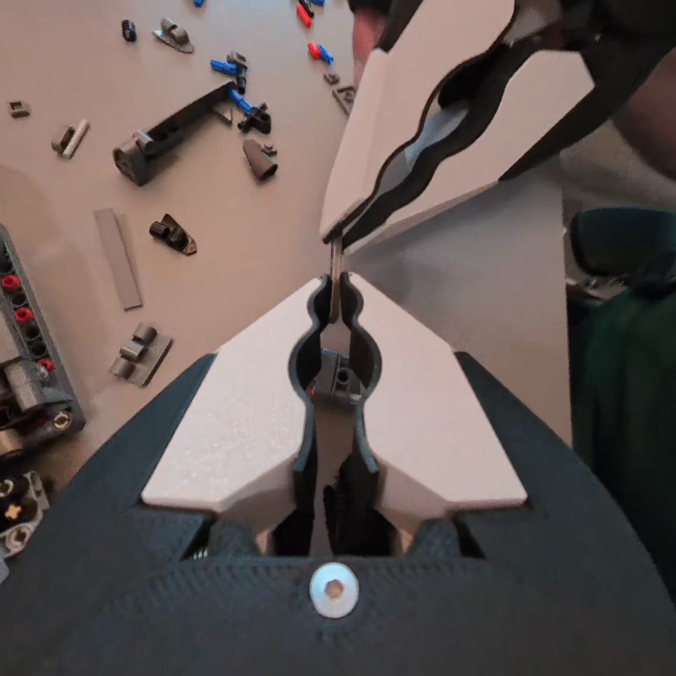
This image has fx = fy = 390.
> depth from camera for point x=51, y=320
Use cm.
16.8 cm.
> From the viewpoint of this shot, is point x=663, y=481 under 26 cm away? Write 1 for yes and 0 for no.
1
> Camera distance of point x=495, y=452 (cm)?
7.2 cm.
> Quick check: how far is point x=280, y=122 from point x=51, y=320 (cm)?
16.2 cm.
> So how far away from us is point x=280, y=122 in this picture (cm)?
22.8 cm.
